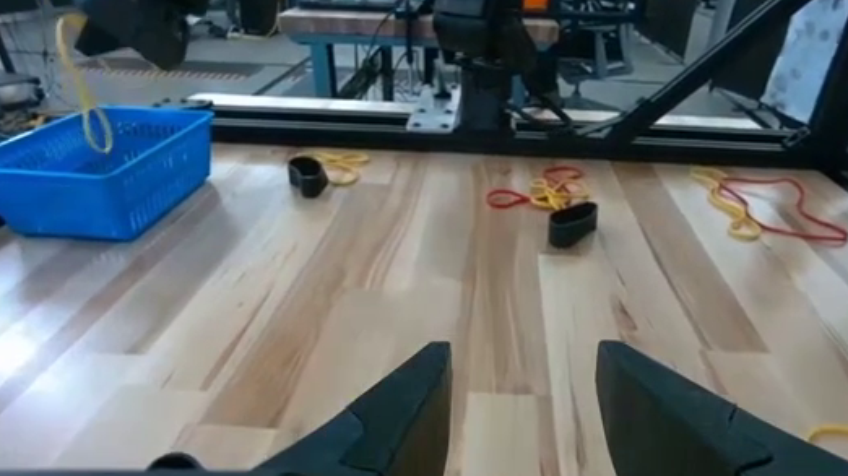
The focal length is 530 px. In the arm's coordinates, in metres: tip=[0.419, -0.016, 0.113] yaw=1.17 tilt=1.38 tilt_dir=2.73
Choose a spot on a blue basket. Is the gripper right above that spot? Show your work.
Blue basket: pixel (65, 190)
Going straight down, the gripper lands: below the picture
Offset right in the picture ≈ -0.290 m
Offset up in the picture ≈ 0.246 m
Picture right, in the arm's axes = (cos(yaw), sin(yaw)) = (cos(1.17), sin(1.17)) = (0.390, 0.921)
Picture up, in the arm's axes = (-sin(yaw), cos(yaw)) = (-0.921, 0.390)
Move = offset right * picture right + offset up * picture up = -0.290 * (0.390, 0.921) + 0.246 * (-0.921, 0.390) = (-0.340, -0.171) m
Target = tip + move = (0.419, -0.016) + (-0.340, -0.171) = (0.079, -0.187) m
Length of the move = sqrt((-0.340)^2 + (-0.171)^2) = 0.381 m
Lined up (within 0.02 m)? 0.381 >= 0.02, so no
